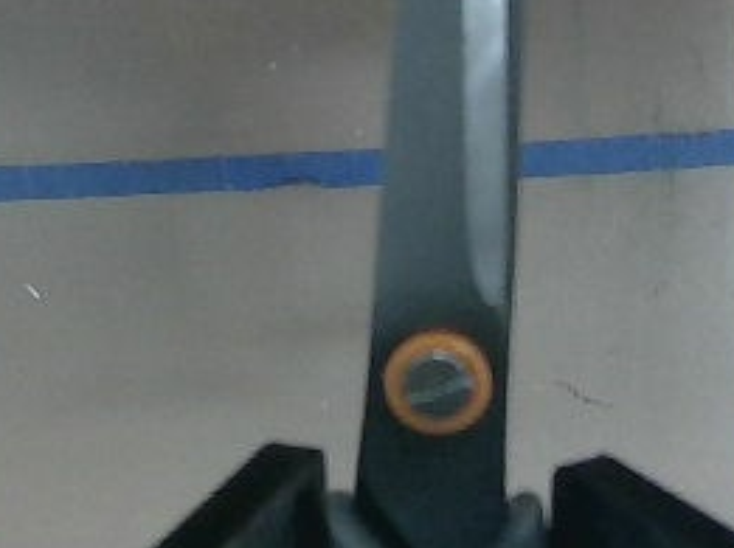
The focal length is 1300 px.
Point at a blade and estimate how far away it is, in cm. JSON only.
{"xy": [428, 473], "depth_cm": 13.7}
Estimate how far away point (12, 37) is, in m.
0.342
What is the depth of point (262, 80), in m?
0.343
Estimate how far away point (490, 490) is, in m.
0.136
